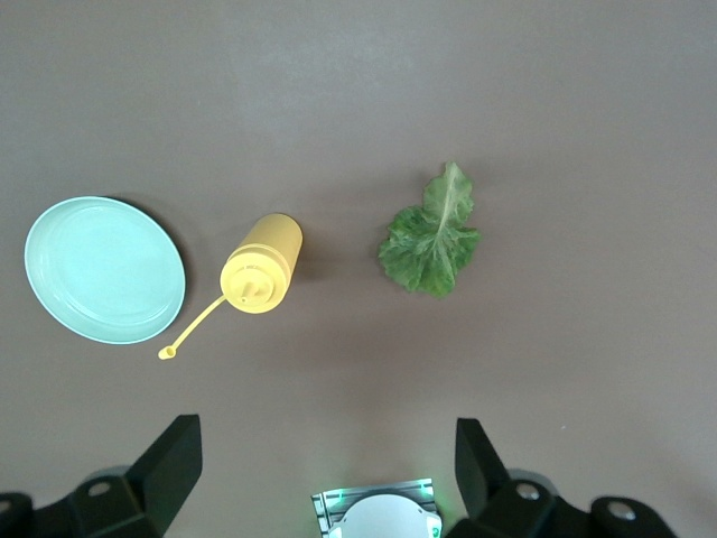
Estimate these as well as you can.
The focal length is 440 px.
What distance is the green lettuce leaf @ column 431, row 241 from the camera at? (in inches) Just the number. 21
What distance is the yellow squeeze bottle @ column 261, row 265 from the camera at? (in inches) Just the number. 16
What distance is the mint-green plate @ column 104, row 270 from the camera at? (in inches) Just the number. 22
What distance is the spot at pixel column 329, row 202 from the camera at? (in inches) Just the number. 21
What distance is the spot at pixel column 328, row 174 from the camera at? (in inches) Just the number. 21
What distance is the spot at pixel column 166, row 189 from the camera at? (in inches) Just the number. 21
